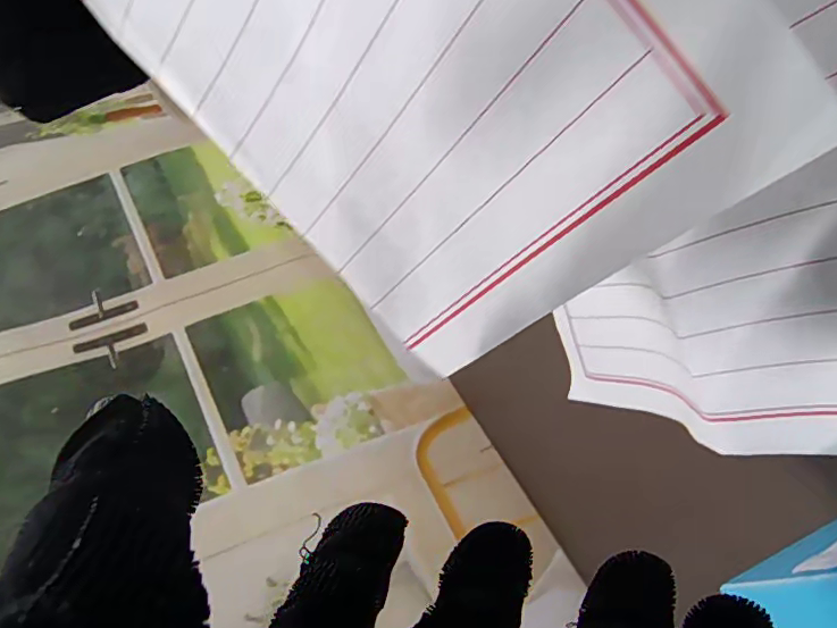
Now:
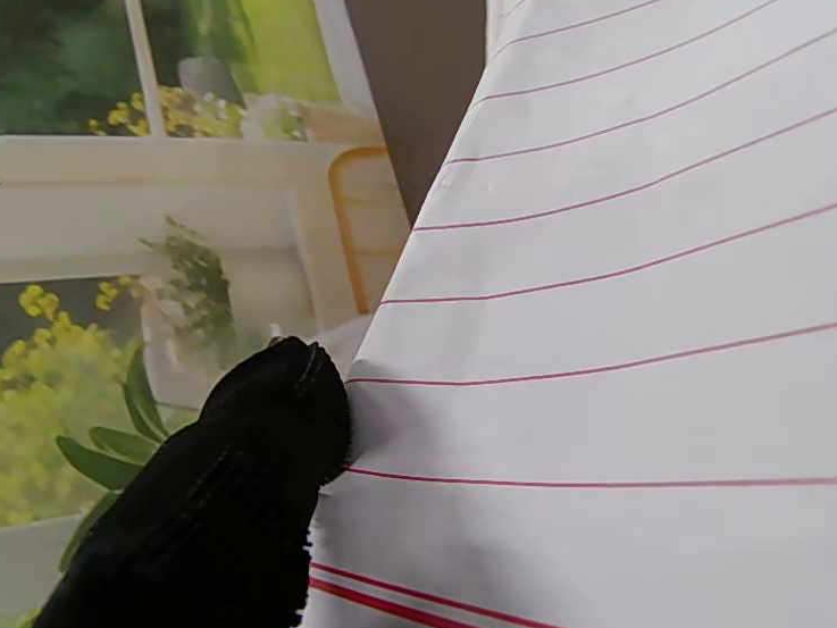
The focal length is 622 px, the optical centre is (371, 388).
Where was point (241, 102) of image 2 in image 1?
[310, 418]
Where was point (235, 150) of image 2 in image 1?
[317, 472]
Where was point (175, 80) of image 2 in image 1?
[242, 419]
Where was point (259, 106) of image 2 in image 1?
[328, 414]
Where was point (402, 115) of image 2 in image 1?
[477, 383]
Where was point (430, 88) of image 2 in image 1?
[504, 366]
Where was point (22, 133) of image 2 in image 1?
hidden
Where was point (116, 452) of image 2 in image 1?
out of view
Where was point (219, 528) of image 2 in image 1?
on the gripper
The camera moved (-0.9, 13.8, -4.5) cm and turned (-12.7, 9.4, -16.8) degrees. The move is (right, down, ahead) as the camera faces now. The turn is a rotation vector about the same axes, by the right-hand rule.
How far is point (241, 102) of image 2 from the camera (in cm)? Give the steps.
Same point in image 1: (310, 418)
Lens distortion: small
Without the rotation = (310, 418) rotated by (12.7, -9.4, 16.8) degrees = (218, 244)
Shift in y = 244 - 102 = 142 px
Pixels from centre = 244 - 388 = -144 px
Depth = (focal length * move down - pixels from centre * move ahead) / shift = (622 * 13.8 - (-144) * (-4.5)) / 142 = (8583.6 - 648) / 142 = 7935.6 / 142 = 55.9 cm
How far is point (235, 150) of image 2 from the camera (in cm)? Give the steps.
Same point in image 1: (317, 472)
Lens distortion: small
Without the rotation = (317, 472) rotated by (12.7, -9.4, 16.8) degrees = (211, 301)
Shift in y = 301 - 150 = 151 px
Pixels from centre = 301 - 388 = -87 px
Depth = (focal length * move down - pixels from centre * move ahead) / shift = (622 * 13.8 - (-87) * (-4.5)) / 151 = (8583.6 - 391.5) / 151 = 8192.1 / 151 = 54.3 cm
